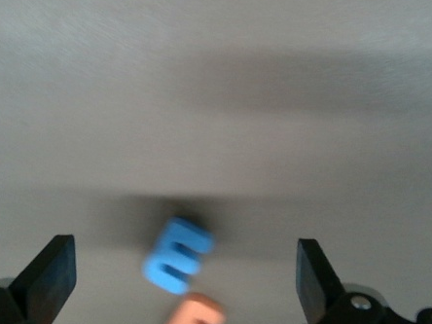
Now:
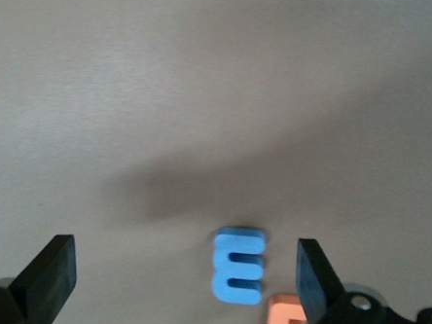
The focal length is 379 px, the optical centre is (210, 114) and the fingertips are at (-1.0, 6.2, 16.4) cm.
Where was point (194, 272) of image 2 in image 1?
[134, 244]
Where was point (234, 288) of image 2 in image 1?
[163, 273]
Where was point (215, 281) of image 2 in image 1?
[150, 261]
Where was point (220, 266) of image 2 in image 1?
[161, 249]
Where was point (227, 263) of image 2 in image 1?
[168, 249]
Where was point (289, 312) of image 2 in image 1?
[200, 312]
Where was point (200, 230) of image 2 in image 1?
[158, 212]
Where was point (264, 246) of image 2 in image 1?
[207, 248]
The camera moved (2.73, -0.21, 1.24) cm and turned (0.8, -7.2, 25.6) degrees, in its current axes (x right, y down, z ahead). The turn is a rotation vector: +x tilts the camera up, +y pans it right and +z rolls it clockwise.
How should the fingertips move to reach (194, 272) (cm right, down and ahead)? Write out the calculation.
In image 1: (134, 244)
Lens distortion: small
With the camera's turn undone = (134, 244) rotated by (-0.8, 7.2, -25.6) degrees = (245, 258)
Parallax in x = 245 - 194 = 51 px
Pixels from centre = 245 - 210 = 35 px
Depth = (focal length · move right - pixels from centre · move ahead) / parallax = (379 · 2.73 - 35 · 1.24) / 51 = (1034.67 - 43.4) / 51 = 991.27 / 51 = 19.4 cm
Right of the camera = (x - centre x) · depth / focal length = (194 - 210) · 19.4 / 379 = -0.8 cm
Down from the camera = (y - centre y) · depth / focal length = (272 - 114) · 19.4 / 379 = 8.1 cm
Offset = (right, down, depth) - fingertips = (-0.8, 8.1, 19.4) - (-1.0, 6.2, 16.4) = (0.2, 1.9, 3.0) cm
Between the fingers? no
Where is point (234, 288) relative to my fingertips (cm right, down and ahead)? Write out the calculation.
In image 1: (163, 273)
Lens distortion: small
With the camera's turn undone = (163, 273) rotated by (-0.8, 7.2, -25.6) degrees = (284, 274)
Parallax in x = 284 - 234 = 50 px
Pixels from centre = 284 - 210 = 74 px
Depth = (focal length · move right - pixels from centre · move ahead) / parallax = (379 · 2.73 - 74 · 1.24) / 50 = (1034.67 - 91.76) / 50 = 942.91 / 50 = 18.9 cm
Right of the camera = (x - centre x) · depth / focal length = (234 - 210) · 18.9 / 379 = 1.2 cm
Down from the camera = (y - centre y) · depth / focal length = (288 - 114) · 18.9 / 379 = 8.7 cm
Offset = (right, down, depth) - fingertips = (1.2, 8.7, 18.9) - (-1.0, 6.2, 16.4) = (2.2, 2.5, 2.5) cm
Between the fingers? no
